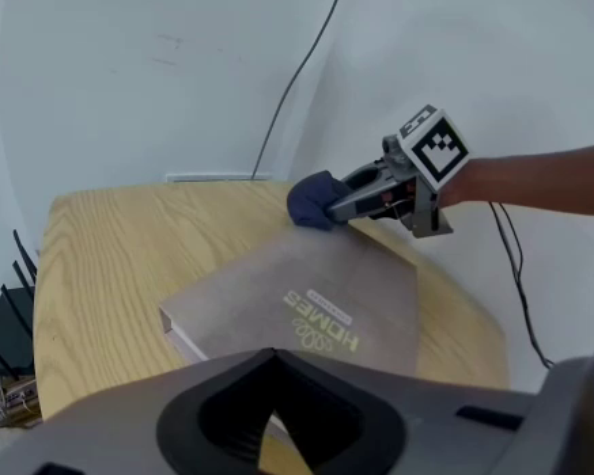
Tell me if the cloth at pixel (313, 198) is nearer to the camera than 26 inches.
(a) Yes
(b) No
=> a
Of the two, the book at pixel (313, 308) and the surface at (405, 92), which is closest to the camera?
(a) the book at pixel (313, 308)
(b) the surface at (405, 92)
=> a
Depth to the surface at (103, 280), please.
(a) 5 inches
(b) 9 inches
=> a
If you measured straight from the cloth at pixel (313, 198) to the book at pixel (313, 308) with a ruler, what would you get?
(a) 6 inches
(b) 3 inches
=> a
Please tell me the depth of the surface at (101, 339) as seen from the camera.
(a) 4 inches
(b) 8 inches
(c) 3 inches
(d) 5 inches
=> a
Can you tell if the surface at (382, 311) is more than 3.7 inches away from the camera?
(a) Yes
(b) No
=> a
